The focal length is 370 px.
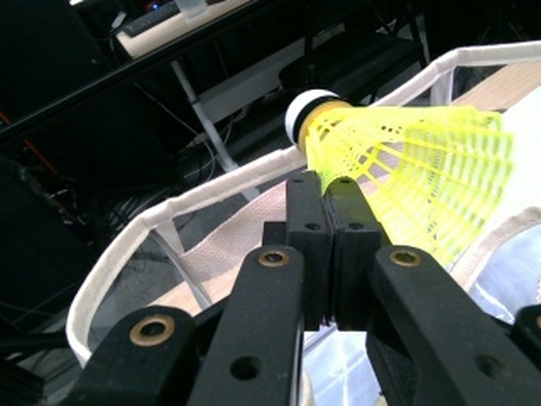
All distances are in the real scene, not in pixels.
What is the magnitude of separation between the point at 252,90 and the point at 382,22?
0.64 m

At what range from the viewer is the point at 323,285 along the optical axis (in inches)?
3.35

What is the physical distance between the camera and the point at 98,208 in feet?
6.14

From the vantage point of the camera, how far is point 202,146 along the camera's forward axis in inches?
78.97

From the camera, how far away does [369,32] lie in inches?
54.57

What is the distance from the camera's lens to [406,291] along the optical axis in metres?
0.06

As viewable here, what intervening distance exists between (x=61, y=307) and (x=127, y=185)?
0.60 m

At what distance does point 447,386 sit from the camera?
47 millimetres

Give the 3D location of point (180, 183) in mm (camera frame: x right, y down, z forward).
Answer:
(-421, -91, 1752)

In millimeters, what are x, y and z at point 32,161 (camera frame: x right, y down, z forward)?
(-1057, -185, 1700)

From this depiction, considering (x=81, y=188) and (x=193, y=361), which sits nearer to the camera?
(x=193, y=361)

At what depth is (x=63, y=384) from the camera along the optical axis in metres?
1.27

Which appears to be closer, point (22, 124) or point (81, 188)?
point (22, 124)

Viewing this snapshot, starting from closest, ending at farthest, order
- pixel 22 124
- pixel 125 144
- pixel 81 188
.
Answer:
pixel 22 124 → pixel 125 144 → pixel 81 188

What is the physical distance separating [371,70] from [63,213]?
4.640 ft

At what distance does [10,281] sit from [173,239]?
1.51 m

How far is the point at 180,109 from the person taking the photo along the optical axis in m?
1.81
